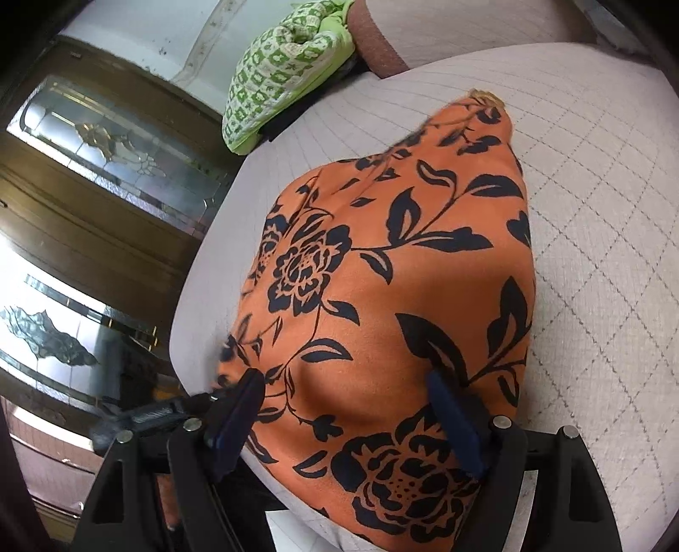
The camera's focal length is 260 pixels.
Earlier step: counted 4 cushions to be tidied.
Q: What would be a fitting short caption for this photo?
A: Orange floral cushion on quilted upholstery
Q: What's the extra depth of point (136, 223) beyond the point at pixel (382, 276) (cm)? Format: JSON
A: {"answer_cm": 64.5}
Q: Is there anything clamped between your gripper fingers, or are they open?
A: Nothing clamped; the fingers are open
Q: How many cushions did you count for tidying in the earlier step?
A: 4 cushions
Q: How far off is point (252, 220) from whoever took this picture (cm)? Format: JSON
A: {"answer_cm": 47.9}
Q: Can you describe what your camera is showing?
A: An orange cushion-like item with black flowers and leaves lies on a pale quilted surface in front of your open gripper, with a green and white patterned item behind it and brown wooden doors with glass panels to the left.
